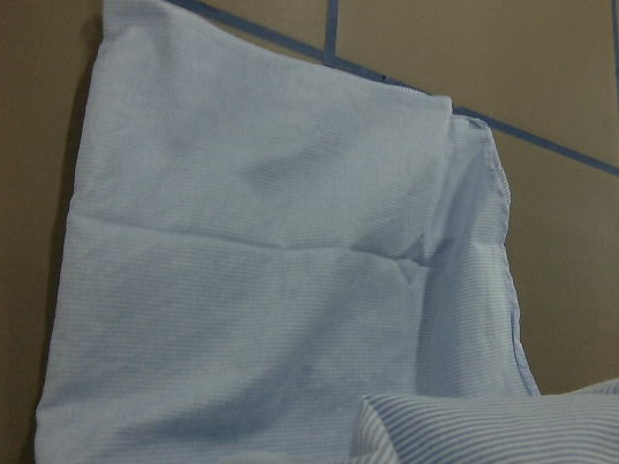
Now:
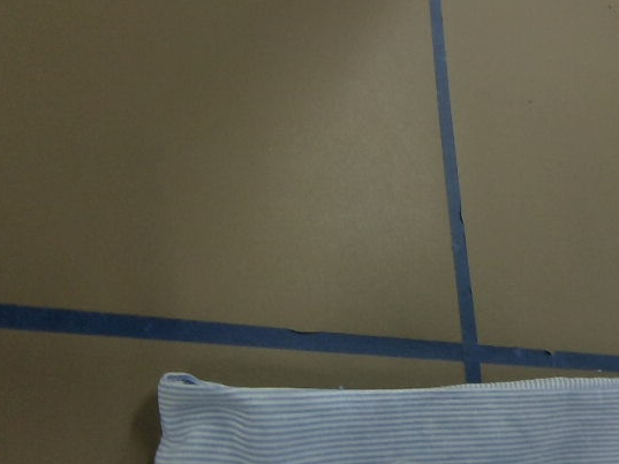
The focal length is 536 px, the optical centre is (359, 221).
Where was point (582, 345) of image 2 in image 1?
[410, 80]
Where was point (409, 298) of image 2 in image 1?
[290, 10]
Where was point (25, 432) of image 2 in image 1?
[6, 6]
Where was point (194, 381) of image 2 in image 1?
[129, 2]
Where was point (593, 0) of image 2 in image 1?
out of view
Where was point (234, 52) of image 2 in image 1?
out of view
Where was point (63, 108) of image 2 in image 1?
out of view
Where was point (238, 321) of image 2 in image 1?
out of view
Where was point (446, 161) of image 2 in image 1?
out of view
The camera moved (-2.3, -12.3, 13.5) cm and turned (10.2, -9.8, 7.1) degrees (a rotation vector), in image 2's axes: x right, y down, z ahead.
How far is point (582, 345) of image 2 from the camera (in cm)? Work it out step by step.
Match in image 1: (410, 80)
Lens distortion: small
With the camera's turn undone = (410, 80) rotated by (-10.2, 9.8, -7.1) degrees = (490, 165)
Disparity in y = 165 - 345 = -180 px
Pixels from centre = 165 - 221 = -56 px
Depth = (focal length * move down - pixels from centre * move ahead) / disparity = (536 * (-12.3) - (-56) * 13.5) / (-180) = (-6592.8 - (-756)) / (-180) = -5836.8 / (-180) = 32.4 cm
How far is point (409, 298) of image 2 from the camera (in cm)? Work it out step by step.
Match in image 1: (290, 10)
Lens distortion: small
With the camera's turn undone = (290, 10) rotated by (-10.2, 9.8, -7.1) degrees = (365, 119)
Disparity in y = 119 - 298 = -179 px
Pixels from centre = 119 - 221 = -102 px
Depth = (focal length * move down - pixels from centre * move ahead) / disparity = (536 * (-12.3) - (-102) * 13.5) / (-179) = (-6592.8 - (-1377)) / (-179) = -5215.8 / (-179) = 29.1 cm
